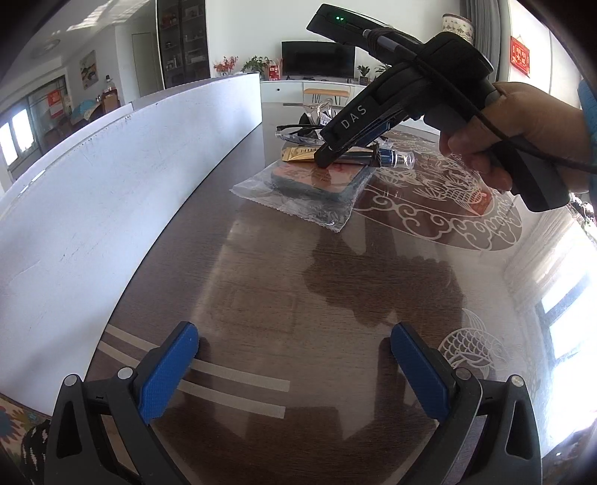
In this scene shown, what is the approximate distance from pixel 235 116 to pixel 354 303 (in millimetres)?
285

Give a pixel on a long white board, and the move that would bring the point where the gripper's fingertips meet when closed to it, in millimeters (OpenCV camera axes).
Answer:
[112, 179], offset (-113, -85, -25)

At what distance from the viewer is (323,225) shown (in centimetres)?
17.1

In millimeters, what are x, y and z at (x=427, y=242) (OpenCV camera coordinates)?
(110, -13, 163)

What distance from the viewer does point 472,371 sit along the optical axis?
3.66 inches

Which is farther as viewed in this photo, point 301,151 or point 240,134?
point 240,134

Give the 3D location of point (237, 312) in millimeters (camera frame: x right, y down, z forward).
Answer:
(-31, 30, 126)

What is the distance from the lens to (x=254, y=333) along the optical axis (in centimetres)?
11.8

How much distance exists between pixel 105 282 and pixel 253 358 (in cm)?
10.7

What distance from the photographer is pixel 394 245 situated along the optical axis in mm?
161

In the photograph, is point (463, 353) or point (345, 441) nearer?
point (345, 441)

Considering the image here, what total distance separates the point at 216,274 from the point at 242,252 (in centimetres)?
2.5

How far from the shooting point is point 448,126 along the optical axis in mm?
104

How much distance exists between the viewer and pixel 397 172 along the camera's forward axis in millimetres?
242

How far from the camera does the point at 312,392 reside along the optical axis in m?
0.097

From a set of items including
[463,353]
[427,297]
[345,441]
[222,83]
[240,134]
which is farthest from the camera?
[240,134]

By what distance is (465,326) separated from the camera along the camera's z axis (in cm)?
11.3

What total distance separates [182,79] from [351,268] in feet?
12.051

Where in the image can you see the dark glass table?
(299, 284)
